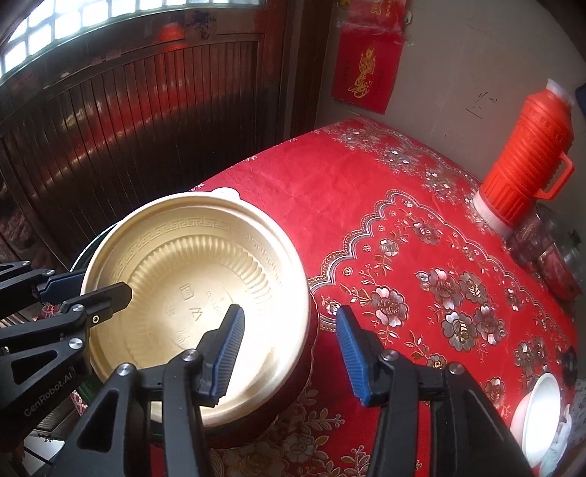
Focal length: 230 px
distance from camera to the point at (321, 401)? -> 15.8 centimetres.
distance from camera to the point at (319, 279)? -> 23.6 centimetres.
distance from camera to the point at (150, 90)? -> 32.4 centimetres.
